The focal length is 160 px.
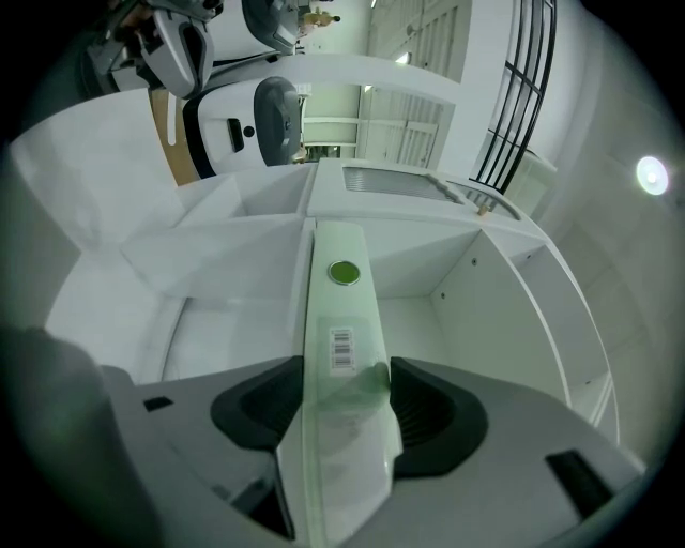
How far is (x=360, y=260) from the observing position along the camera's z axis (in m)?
0.156

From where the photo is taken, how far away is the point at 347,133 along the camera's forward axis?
393.6cm

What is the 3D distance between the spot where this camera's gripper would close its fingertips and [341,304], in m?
0.036

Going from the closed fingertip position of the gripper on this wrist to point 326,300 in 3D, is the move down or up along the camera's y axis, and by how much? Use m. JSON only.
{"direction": "up", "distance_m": 0.032}

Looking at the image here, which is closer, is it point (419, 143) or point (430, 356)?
point (430, 356)

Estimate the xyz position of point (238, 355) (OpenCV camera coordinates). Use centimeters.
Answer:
(-24.9, 18.9, 31.3)

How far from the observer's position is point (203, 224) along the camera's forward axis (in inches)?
8.35

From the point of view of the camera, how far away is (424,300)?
1.379 ft

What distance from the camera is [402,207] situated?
0.771 ft

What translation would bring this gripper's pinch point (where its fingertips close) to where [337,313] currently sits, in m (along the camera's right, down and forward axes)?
(0.001, -0.024, 0.013)

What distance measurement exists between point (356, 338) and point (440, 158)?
1.952 metres

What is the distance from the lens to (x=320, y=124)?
3.699 meters

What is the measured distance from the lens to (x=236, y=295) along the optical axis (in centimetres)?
37.4

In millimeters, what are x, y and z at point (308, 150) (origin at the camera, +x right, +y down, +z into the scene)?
(-1208, -4110, 4507)

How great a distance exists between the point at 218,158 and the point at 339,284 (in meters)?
0.940

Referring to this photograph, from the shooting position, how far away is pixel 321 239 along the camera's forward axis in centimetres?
17.5

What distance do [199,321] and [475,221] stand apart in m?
0.689

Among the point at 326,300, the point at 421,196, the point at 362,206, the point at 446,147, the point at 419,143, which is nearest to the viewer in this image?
the point at 326,300

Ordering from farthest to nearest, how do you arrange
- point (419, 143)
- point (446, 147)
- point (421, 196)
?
point (419, 143)
point (446, 147)
point (421, 196)

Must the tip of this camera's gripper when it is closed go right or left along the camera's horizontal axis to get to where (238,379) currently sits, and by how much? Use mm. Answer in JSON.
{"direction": "left", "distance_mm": 37}

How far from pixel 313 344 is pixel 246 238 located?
0.747 ft

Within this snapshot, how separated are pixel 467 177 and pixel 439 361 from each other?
204.7cm

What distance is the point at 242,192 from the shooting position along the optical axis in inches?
16.41

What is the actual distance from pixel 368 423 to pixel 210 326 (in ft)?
1.519

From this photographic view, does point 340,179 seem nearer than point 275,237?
No

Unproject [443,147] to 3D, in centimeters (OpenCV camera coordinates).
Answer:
(96.8, -126.0, 120.3)

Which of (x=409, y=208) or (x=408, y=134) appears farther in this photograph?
(x=408, y=134)
